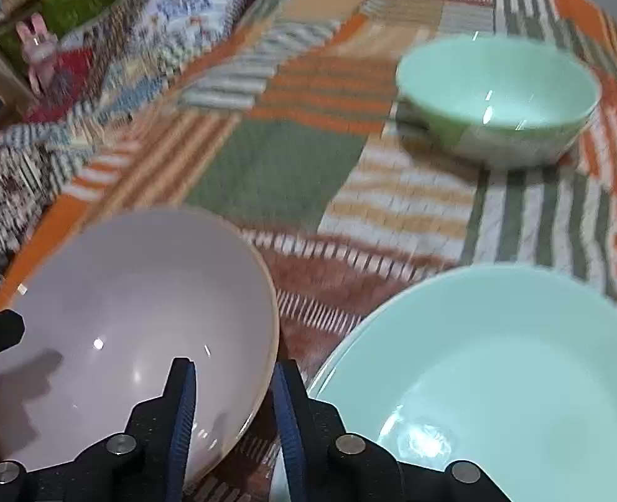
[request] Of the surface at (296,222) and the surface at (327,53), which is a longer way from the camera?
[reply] The surface at (327,53).
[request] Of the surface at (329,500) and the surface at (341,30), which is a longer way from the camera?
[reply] The surface at (341,30).
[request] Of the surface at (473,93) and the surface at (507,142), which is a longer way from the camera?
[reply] The surface at (473,93).
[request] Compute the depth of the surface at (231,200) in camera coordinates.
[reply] 25.1 cm.
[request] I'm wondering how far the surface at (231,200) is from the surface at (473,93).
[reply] 20.1 cm.
